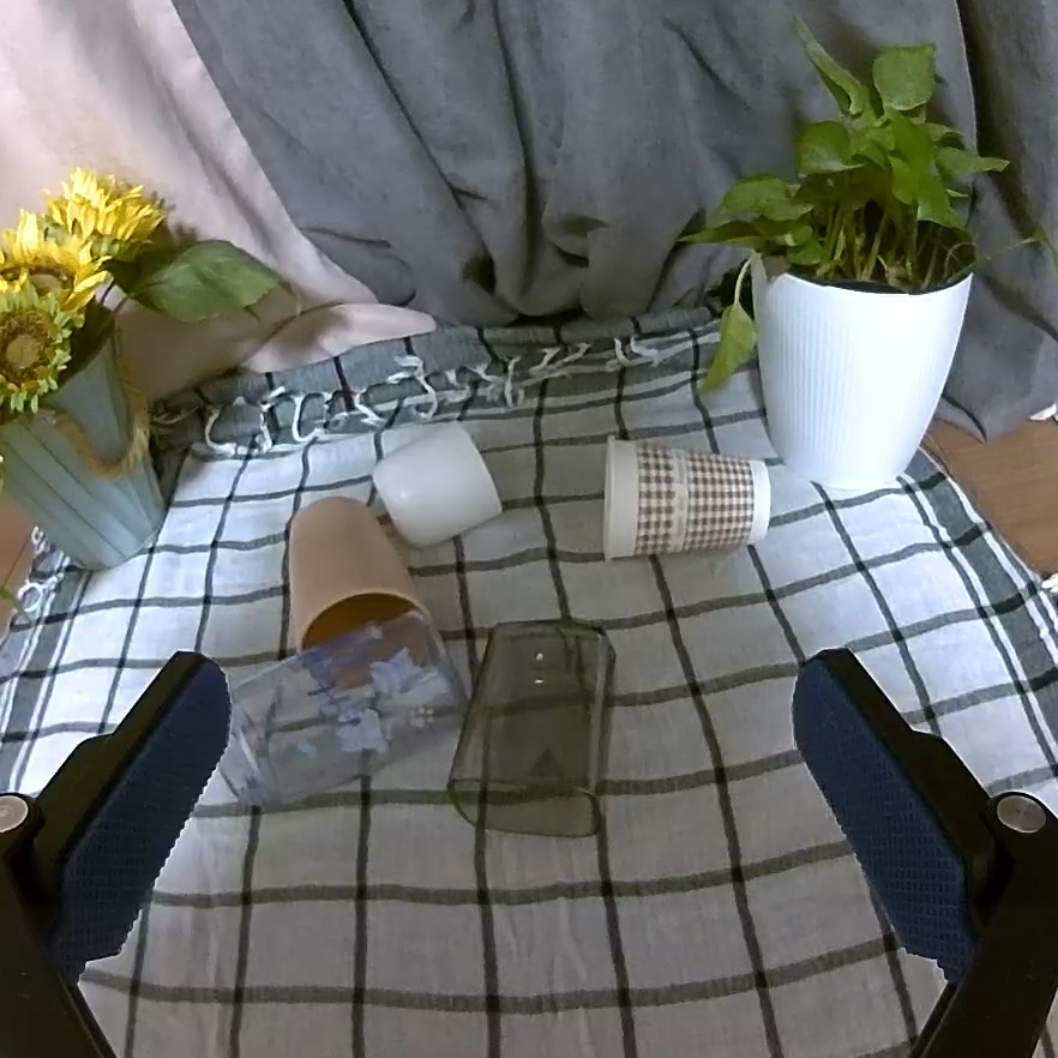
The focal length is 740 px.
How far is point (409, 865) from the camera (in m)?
0.31
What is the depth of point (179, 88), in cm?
49.4
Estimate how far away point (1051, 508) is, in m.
0.41
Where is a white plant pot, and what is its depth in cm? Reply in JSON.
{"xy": [859, 373], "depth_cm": 38.8}
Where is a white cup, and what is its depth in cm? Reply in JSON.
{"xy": [436, 484], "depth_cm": 45.0}
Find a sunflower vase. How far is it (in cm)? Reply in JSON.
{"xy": [79, 481], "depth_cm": 45.5}
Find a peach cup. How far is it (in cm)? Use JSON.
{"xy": [349, 571], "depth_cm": 38.2}
